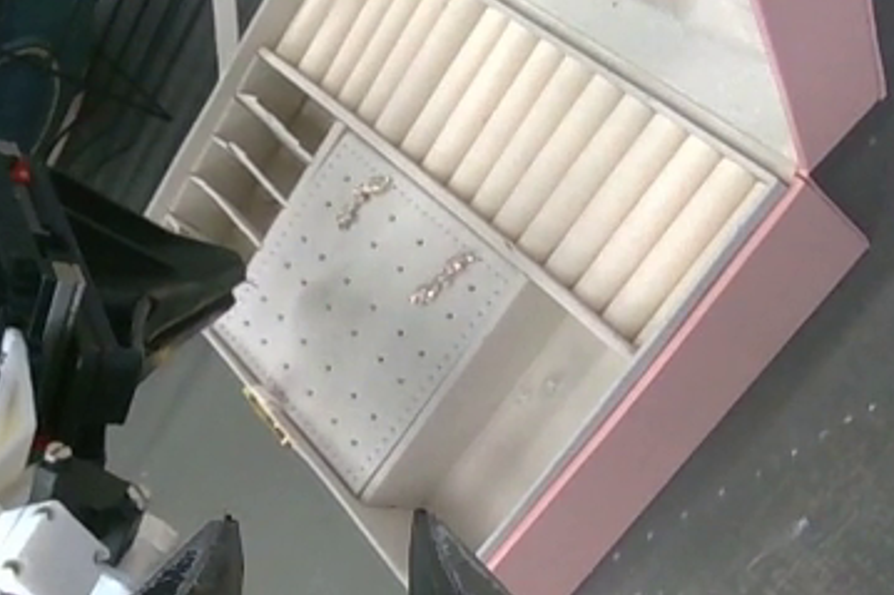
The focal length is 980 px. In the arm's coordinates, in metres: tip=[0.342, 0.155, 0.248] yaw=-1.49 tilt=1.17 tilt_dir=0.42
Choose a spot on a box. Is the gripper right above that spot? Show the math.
Box: pixel (593, 38)
Going straight down, the gripper lands at: (757, 565)
Offset right in the picture ≈ -0.014 m
Offset up in the picture ≈ 0.161 m
Picture right, in the arm's axes = (cos(yaw), sin(yaw)) = (cos(-1.49), sin(-1.49)) = (0.081, -0.997)
Picture up, in the arm's axes = (-sin(yaw), cos(yaw)) = (0.997, 0.081)
Move = offset right * picture right + offset up * picture up = -0.014 * (0.081, -0.997) + 0.161 * (0.997, 0.081) = (0.159, 0.027) m
Target = tip + move = (0.342, 0.155) + (0.159, 0.027) = (0.501, 0.182) m
Distance to move = sqrt(0.159^2 + 0.027^2) = 0.161 m
Lined up (within 0.02 m)? 0.161 >= 0.02, so no
